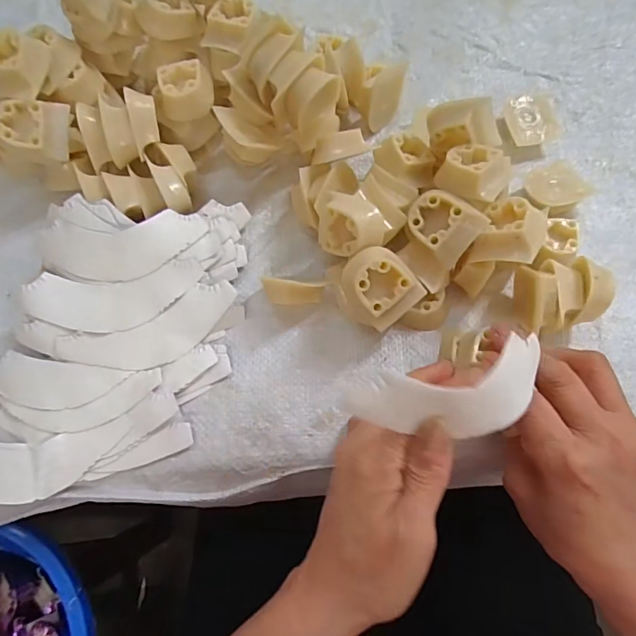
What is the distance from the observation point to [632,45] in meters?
0.403

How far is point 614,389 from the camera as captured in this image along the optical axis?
24.4cm

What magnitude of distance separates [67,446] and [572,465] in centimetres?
28.4

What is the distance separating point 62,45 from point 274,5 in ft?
0.669

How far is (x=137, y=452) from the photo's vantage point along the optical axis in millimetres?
286

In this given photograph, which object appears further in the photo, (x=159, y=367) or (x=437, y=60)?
(x=437, y=60)

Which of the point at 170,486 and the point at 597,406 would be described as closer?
the point at 597,406

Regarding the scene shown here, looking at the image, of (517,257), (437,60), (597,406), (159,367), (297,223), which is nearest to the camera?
(597,406)

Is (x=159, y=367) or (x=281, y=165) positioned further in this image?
(x=281, y=165)

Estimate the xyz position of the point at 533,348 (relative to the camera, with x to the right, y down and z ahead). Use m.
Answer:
(0.110, 0.015, 0.235)

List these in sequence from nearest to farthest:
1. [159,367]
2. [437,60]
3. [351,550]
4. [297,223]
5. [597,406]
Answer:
[351,550] → [597,406] → [159,367] → [297,223] → [437,60]

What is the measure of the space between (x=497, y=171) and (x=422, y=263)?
0.236 ft

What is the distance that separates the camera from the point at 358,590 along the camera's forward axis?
0.201 metres

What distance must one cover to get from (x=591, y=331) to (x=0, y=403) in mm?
396

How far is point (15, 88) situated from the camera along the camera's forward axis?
29.5cm

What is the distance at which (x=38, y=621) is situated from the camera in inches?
14.93

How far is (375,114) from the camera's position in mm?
348

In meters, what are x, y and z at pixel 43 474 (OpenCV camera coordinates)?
(-0.167, 0.095, 0.277)

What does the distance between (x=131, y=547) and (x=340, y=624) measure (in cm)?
65.3

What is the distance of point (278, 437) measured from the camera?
29.1 centimetres

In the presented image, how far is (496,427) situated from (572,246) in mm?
168

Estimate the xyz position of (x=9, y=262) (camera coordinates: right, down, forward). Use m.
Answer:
(-0.222, -0.040, 0.327)

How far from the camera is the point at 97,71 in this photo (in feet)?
1.116
